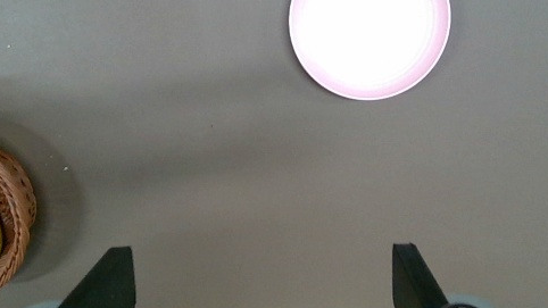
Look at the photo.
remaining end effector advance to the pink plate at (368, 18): 40.3 cm
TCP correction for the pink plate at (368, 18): right 11.0 cm; up 10.7 cm
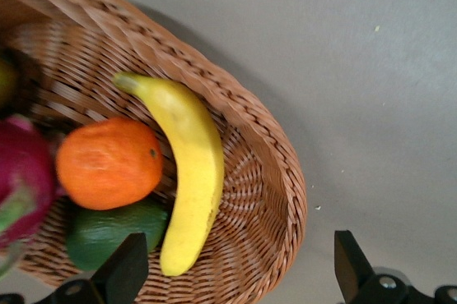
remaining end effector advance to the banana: 8.8 cm
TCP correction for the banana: left 4.4 cm; up 1.2 cm
